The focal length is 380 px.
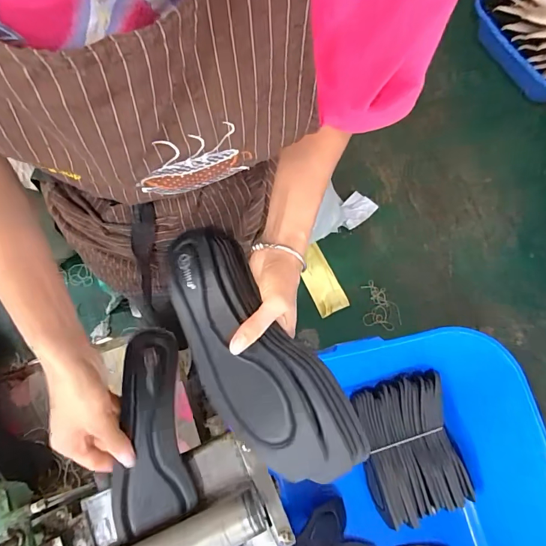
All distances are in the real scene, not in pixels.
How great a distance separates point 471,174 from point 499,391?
45.61 inches

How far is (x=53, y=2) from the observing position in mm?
171

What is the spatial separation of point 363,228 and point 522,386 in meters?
0.900

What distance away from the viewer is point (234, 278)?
35.9 cm

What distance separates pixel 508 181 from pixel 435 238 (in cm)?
41.5

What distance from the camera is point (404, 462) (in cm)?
66.2

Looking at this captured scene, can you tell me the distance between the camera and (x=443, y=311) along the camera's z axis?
53.52 inches

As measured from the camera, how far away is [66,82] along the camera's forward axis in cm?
15.9

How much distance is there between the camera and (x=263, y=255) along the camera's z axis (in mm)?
369

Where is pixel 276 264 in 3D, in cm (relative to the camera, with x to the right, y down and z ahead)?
(0.3, -0.7, 34.2)

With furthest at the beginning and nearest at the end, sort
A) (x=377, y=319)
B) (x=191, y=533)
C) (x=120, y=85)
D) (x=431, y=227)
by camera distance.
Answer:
1. (x=431, y=227)
2. (x=377, y=319)
3. (x=191, y=533)
4. (x=120, y=85)

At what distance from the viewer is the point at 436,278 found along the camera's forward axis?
4.609 ft

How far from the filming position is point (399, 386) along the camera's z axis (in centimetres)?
72.4

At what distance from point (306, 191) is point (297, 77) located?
0.132 metres

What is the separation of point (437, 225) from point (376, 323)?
1.521ft

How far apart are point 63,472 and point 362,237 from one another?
1211mm

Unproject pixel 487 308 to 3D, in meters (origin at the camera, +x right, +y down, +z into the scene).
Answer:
(0.743, 0.125, 1.350)

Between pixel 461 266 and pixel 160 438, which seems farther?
pixel 461 266

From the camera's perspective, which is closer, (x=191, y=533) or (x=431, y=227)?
(x=191, y=533)

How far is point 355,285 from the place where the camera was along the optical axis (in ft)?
4.630

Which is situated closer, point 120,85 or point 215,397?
point 120,85

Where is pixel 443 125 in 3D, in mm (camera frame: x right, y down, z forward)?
(714, -619, 1669)

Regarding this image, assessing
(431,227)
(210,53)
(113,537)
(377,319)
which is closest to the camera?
(210,53)
